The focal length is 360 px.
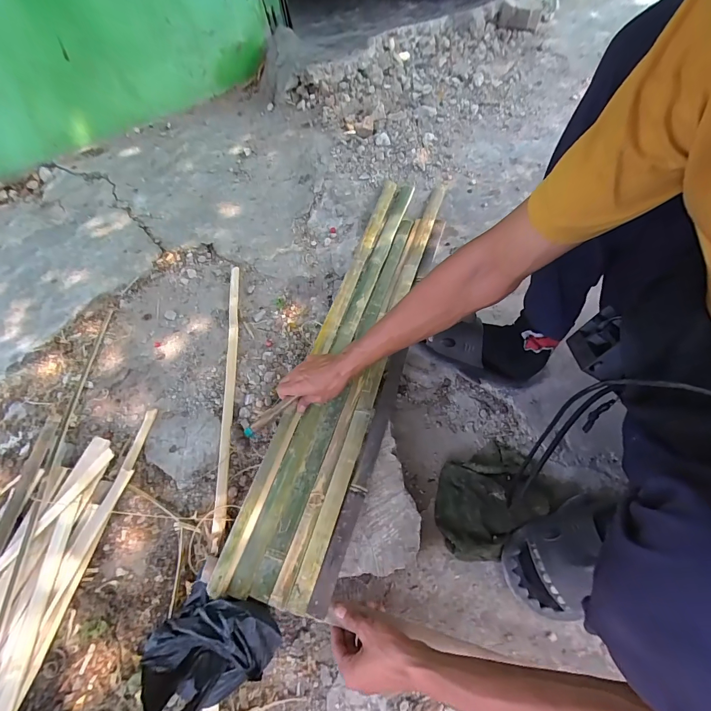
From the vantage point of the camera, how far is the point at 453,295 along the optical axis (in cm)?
44.5

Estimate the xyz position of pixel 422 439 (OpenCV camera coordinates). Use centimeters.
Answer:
(13.1, 16.4, 70.5)

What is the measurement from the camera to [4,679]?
514 mm

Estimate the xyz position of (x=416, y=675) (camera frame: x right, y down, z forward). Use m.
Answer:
(0.067, 0.352, 0.397)

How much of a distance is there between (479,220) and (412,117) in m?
0.504

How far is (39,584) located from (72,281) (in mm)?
841

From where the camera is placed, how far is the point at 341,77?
1.257 meters

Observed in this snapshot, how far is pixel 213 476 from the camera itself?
0.700m

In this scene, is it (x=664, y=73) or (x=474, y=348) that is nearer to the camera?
(x=664, y=73)

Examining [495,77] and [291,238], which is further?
[495,77]

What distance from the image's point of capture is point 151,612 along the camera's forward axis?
0.593 metres

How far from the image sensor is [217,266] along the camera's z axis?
1044mm

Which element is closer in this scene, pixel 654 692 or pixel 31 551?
pixel 654 692

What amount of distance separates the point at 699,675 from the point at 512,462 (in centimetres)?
47.6

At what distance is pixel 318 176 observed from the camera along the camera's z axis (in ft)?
3.687

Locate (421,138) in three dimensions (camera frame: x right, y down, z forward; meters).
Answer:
(0.207, -0.684, 1.139)

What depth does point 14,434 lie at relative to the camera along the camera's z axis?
847 mm

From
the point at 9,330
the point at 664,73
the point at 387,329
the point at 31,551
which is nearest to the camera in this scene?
the point at 664,73

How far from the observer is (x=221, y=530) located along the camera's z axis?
62.1 cm

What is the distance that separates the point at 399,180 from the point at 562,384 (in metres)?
0.733

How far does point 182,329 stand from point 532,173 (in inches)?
41.78

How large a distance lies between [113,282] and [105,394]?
0.383 m

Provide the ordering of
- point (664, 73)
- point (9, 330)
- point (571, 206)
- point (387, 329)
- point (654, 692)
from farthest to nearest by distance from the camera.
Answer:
point (9, 330) → point (387, 329) → point (571, 206) → point (664, 73) → point (654, 692)
